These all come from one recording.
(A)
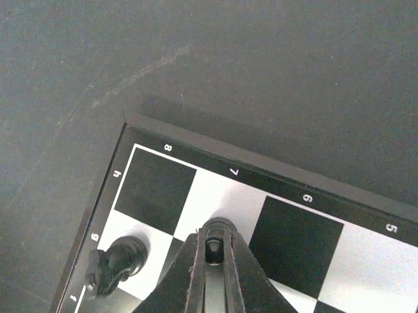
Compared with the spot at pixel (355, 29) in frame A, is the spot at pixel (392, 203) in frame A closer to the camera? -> yes
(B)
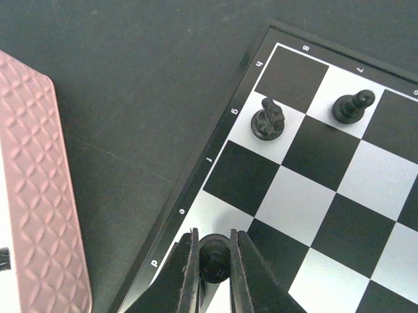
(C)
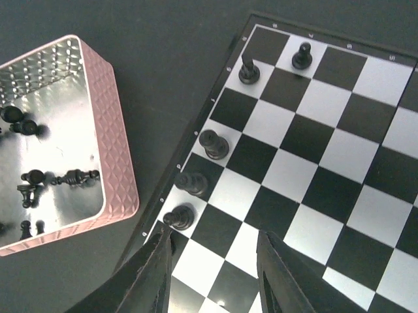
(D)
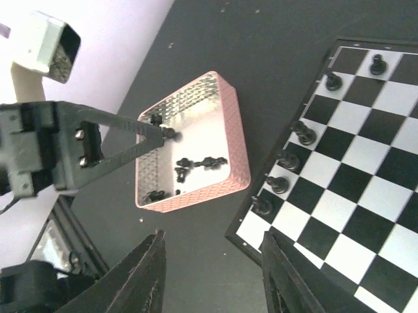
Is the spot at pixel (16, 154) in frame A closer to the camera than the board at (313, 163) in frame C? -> yes
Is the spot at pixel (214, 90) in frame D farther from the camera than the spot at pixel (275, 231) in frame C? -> yes
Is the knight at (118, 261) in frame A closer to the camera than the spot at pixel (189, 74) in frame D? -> yes
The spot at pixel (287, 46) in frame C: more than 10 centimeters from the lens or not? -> yes
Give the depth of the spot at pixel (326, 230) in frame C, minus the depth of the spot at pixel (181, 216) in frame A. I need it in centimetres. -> 6.7 centimeters
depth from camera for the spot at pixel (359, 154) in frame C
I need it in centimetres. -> 18.4 centimeters
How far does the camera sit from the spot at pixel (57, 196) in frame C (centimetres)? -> 25.6 centimeters
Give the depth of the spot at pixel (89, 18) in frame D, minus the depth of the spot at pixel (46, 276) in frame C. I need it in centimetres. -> 32.4 centimeters
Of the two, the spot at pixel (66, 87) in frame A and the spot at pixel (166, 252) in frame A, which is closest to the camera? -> the spot at pixel (166, 252) in frame A
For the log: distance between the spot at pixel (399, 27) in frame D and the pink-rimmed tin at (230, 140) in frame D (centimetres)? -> 22.5 centimeters
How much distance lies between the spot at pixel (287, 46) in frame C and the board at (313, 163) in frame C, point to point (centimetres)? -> 10.3 centimeters
